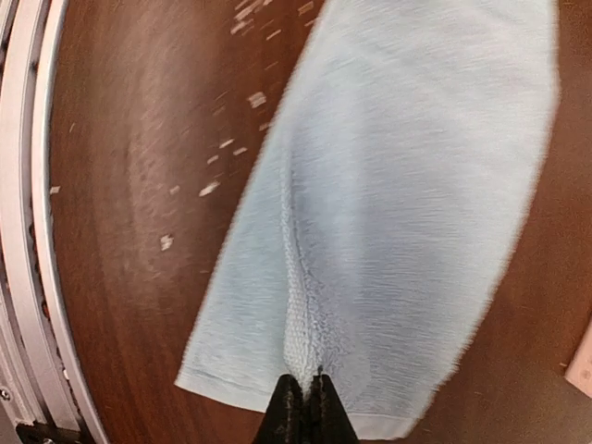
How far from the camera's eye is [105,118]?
0.420 ft

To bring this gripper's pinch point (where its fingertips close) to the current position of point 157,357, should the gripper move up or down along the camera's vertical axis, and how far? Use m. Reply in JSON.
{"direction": "down", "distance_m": 0.020}

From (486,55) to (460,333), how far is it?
0.179m

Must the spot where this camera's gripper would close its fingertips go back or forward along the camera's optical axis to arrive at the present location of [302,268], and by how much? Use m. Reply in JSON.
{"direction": "forward", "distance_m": 0.058}

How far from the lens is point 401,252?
0.524 feet

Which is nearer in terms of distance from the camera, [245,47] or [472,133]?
[245,47]

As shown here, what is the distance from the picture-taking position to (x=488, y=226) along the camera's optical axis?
168 mm

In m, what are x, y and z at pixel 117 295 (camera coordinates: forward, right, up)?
(0.139, -0.094, -0.039)

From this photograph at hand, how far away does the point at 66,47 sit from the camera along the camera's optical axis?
0.118 m

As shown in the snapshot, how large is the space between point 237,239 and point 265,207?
0.020 m

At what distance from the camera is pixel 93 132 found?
0.419ft

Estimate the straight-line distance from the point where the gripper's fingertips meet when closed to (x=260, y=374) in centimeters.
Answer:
7.4

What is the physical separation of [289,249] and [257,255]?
0.016 m

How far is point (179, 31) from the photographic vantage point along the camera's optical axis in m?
0.129

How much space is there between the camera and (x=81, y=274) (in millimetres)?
135

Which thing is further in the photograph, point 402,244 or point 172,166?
point 402,244

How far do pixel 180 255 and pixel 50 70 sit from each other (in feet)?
0.417

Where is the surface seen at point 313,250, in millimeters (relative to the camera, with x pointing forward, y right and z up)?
(151, 6, -14)

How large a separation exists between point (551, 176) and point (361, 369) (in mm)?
188

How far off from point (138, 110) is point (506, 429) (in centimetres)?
37.7

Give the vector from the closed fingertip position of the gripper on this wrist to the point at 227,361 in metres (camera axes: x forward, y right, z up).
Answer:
(0.060, -0.041, -0.020)

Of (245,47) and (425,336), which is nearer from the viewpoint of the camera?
(245,47)

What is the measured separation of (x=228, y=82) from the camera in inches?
5.36

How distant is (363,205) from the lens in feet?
0.504

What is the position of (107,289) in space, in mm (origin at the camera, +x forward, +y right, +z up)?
(138, -99, -35)
